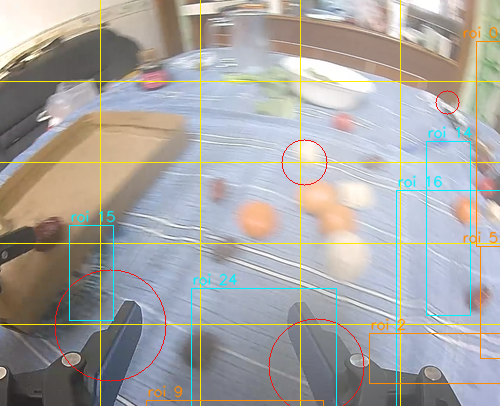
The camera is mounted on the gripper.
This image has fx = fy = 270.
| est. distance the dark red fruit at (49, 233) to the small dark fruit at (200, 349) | 187 millimeters. |
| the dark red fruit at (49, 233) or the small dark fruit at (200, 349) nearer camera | The small dark fruit. |
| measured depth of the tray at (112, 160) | 327 millimeters. |
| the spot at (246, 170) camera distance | 300 millimeters. |
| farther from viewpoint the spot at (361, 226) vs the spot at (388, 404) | The spot at (361, 226). |
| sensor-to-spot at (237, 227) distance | 244 millimeters. |
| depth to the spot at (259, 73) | 495 millimeters. |
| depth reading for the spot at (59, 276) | 185 millimeters. |
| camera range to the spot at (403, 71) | 758 millimeters. |
